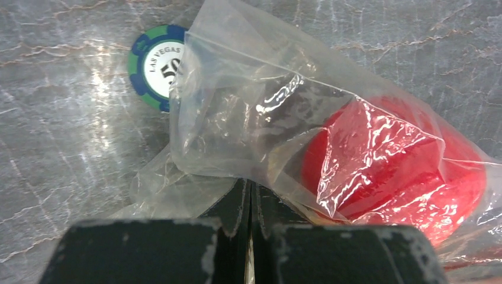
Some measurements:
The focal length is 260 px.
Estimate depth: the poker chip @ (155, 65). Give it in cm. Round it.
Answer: 12 cm.
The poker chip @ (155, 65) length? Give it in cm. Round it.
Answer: 4 cm.
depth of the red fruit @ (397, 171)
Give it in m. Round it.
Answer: 0.12 m.
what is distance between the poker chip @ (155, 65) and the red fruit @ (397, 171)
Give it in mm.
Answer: 125 mm.
